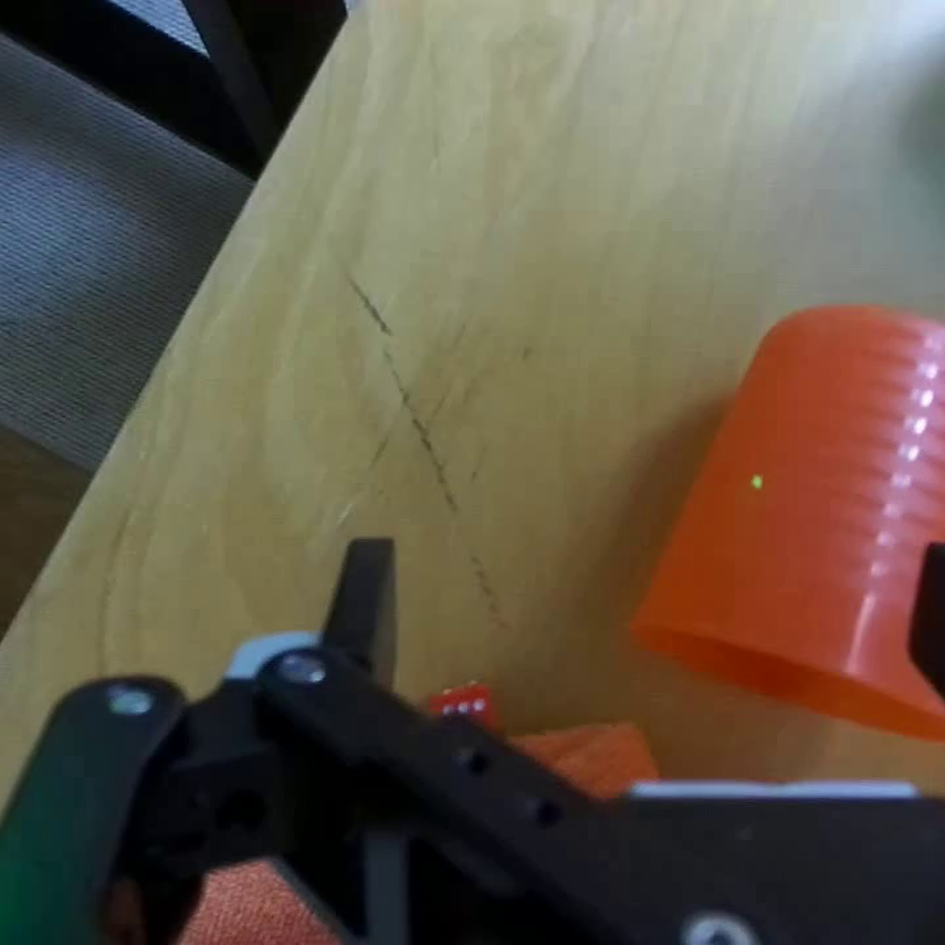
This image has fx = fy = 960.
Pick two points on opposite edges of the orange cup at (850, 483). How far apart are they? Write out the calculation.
Real span ≈ 9.5 cm
Edges: (791, 704), (897, 312)
Span in pixels = sqrt((897 - 791)^2 + (704 - 312)^2) = 406 px
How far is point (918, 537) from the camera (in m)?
0.193
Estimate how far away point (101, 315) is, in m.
1.052
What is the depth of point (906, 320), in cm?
21.2
